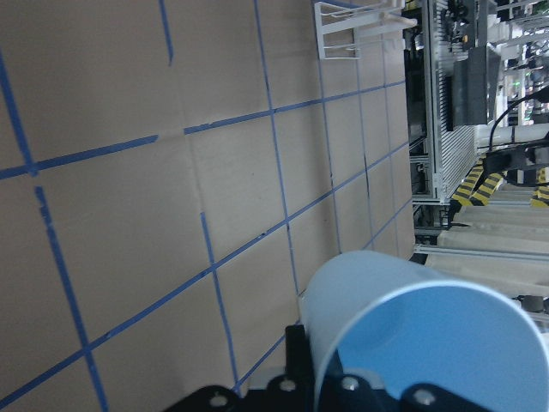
Q1. What is the distance between the camera and the surface at (17, 336)? In mm, please. Answer in JSON.
A1. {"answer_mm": 443}

Q2. Q: distance between the surface at (135, 251) and the surface at (17, 336)? In mm, please. Answer in JSON.
A2. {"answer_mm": 172}

Q3. What's the length of the vector from the surface at (382, 345) to the surface at (191, 111)? In mm, please. Answer in JSON.
A3. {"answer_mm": 537}

Q4. How far away does the surface at (382, 345) sit from the point where this was shot? In mm, please. Answer in JSON.
A4. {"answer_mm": 205}

Q5. At what distance from the camera does the surface at (135, 251) appear? In mm, please. Answer in JSON.
A5. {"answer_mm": 568}

Q6. Which one is more in the foreground, the surface at (60, 348) or the surface at (309, 145)? Answer in JSON.
A6. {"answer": "surface at (60, 348)"}

Q7. Taking 2000 mm as the threshold, is the surface at (191, 111) beyond it from the camera? Answer in JSON.
A7. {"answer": false}

